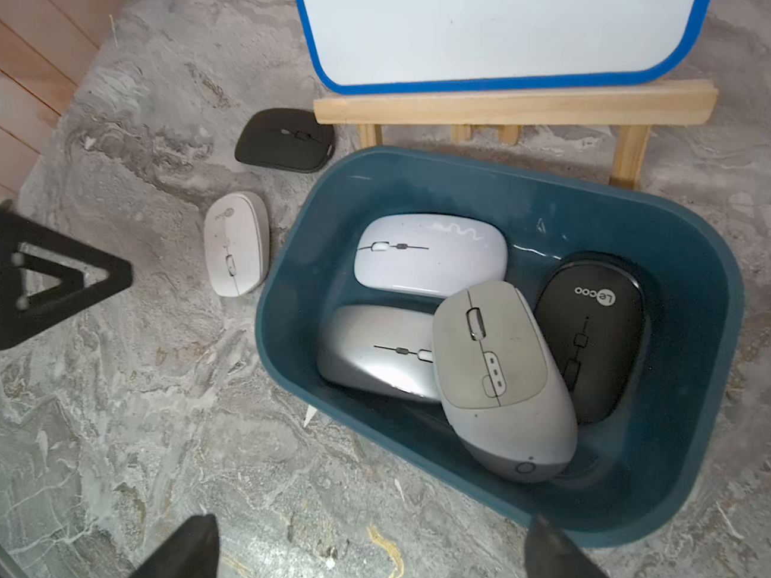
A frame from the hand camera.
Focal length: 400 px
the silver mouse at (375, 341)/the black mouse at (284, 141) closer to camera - the silver mouse
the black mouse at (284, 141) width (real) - 6 cm
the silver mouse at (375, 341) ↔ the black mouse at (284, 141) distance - 23 cm
